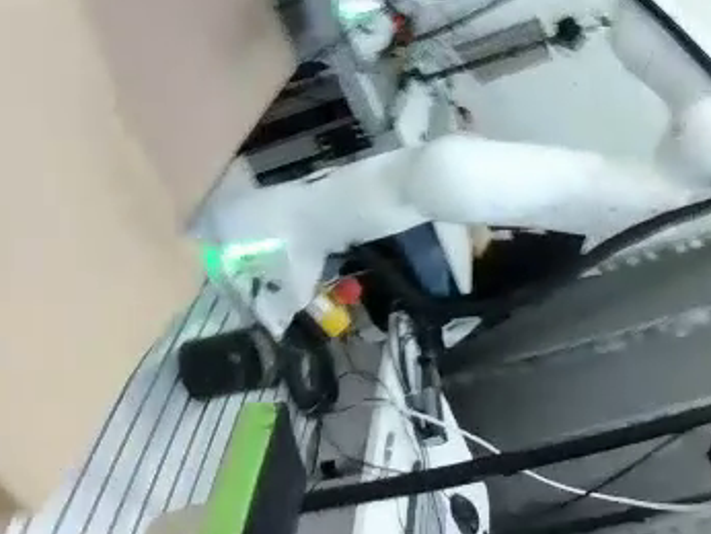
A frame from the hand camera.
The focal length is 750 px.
Operator: Check whether the distance from the camera to the point at [185, 461] is below 1100 mm. Yes or no?
Robot: Yes
Operator: Which one is more distant from the lens: the point at [623, 87] or the point at [315, 300]? Answer in a sentence.
Robot: When the point at [623, 87] and the point at [315, 300] are compared by camera distance, the farther is the point at [623, 87].
Operator: Looking at this photo, what's the depth of the point at [262, 27]? Answer in a sentence.
Robot: The range from the camera to the point at [262, 27] is 985 mm.
Operator: Looking at this photo, what's the depth of the point at [594, 387]? Answer in a sentence.
Robot: The z-distance from the camera to the point at [594, 387] is 3564 mm.
Operator: Pick the nearer of the point at [190, 113] and the point at [508, 366]. Answer in a sentence.
Robot: Out of the point at [190, 113] and the point at [508, 366], closest to the camera is the point at [190, 113].
